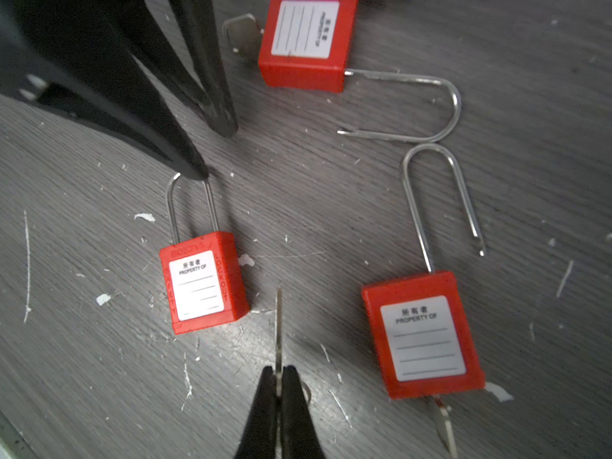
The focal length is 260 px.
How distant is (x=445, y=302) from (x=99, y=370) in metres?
0.210

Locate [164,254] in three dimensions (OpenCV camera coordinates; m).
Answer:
(-0.079, 0.013, 0.136)

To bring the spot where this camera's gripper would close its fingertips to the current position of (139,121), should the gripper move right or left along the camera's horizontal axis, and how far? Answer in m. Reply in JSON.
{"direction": "left", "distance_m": 0.045}

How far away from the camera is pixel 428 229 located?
13.8 centimetres

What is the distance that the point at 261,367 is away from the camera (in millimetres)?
144

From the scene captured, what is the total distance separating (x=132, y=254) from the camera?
0.160 m

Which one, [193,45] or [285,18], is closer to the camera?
[193,45]

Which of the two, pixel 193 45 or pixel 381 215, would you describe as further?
pixel 381 215

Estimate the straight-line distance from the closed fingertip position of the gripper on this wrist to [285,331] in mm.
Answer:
50

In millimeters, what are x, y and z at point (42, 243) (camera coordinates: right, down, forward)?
(-196, 10, 171)

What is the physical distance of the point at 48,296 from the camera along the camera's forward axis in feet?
0.550

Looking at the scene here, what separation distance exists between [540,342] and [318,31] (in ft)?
0.564

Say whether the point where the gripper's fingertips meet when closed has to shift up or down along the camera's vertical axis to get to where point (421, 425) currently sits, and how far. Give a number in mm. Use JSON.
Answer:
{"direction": "down", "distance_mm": 39}

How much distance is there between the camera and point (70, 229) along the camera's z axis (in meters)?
0.168

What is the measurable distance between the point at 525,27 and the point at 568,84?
3.3 centimetres

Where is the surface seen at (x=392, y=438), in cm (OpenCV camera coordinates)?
(4.2, 9.8, 13.4)

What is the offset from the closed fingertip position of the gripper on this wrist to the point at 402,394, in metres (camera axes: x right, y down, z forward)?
(0.052, 0.015, 0.022)

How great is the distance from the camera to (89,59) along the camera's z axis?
0.207 ft

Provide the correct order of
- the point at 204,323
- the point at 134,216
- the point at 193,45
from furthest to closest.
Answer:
the point at 134,216 > the point at 204,323 > the point at 193,45

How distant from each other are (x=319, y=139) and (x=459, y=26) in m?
0.087

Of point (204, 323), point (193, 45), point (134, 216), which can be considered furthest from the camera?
point (134, 216)

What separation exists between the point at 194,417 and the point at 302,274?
0.104 m

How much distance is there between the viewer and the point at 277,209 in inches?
5.85

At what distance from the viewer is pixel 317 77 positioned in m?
0.137

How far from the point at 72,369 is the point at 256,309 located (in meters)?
0.141

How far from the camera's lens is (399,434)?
5.25 inches

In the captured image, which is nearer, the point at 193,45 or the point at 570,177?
the point at 193,45
